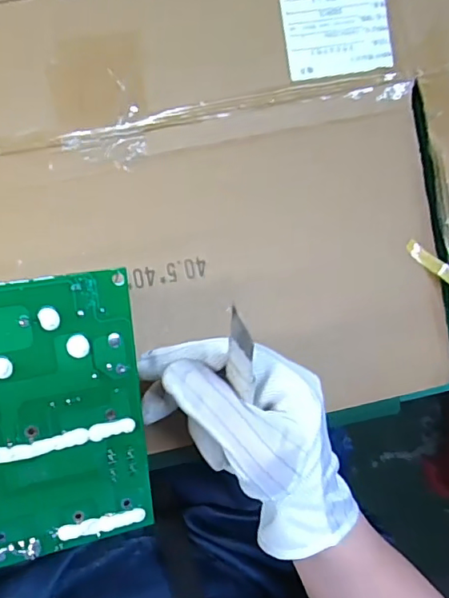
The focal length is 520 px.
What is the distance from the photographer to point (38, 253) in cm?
32.5

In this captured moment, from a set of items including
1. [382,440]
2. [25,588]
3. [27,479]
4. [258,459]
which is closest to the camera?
[27,479]

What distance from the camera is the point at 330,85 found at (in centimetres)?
38.5

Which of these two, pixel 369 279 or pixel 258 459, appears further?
pixel 369 279

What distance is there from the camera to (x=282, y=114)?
1.220ft

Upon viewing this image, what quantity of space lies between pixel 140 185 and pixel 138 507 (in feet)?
0.65

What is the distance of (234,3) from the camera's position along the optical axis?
0.37 m

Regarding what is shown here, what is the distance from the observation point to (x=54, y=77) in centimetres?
33.9

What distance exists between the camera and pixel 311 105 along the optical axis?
1.242ft

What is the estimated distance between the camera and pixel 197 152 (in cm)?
35.2

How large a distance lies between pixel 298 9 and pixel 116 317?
0.24m

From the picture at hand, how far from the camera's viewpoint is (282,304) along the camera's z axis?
36.4 centimetres

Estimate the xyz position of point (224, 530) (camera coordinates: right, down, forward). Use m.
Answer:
(0.001, 0.195, 0.417)

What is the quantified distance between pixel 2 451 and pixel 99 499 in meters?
0.06

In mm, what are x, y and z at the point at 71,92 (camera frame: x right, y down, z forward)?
(-95, -123, 341)

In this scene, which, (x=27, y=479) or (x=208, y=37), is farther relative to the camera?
(x=208, y=37)

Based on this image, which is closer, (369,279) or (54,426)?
(54,426)

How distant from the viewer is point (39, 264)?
32.4cm

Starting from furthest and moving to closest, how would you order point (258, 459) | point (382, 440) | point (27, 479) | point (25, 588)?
point (382, 440)
point (25, 588)
point (258, 459)
point (27, 479)

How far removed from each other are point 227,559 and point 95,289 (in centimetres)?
27.9

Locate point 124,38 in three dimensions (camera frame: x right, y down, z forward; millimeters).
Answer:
(-64, -154, 351)

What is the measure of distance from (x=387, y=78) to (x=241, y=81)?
0.10 m

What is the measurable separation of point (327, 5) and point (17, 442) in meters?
0.33
